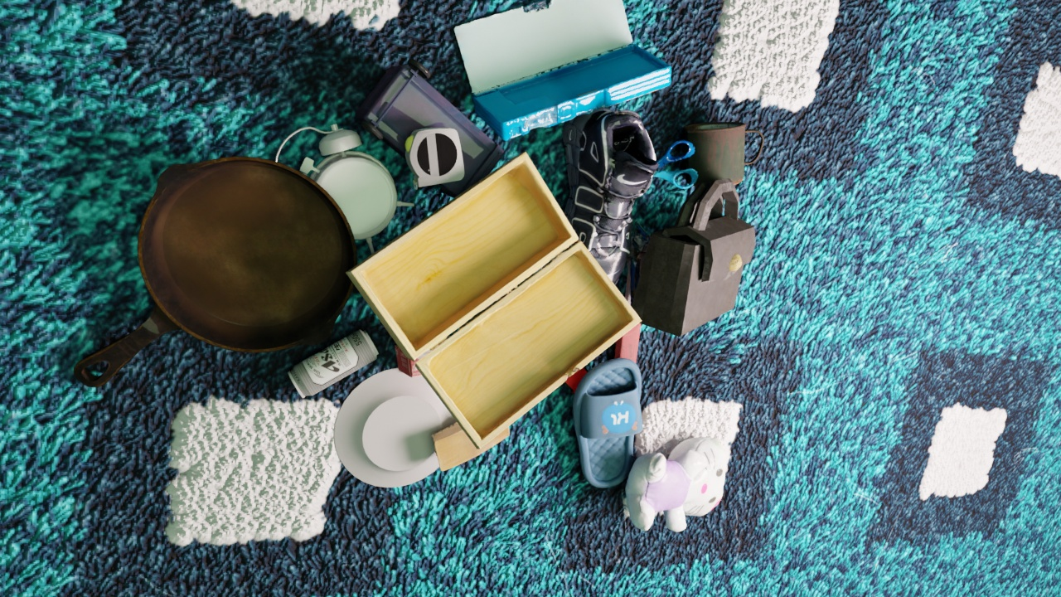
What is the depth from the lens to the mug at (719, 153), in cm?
107.5
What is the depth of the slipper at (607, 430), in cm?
110.1
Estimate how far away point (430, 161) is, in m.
0.86
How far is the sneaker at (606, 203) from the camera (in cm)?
97.3
